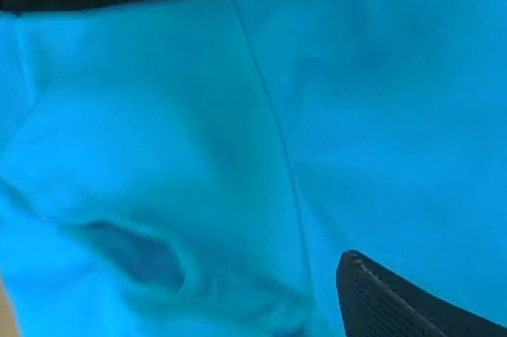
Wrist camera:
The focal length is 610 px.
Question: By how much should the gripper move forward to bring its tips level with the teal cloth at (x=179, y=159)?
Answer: About 0.081 m.

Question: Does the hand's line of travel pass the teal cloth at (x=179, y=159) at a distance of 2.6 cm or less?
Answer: No.

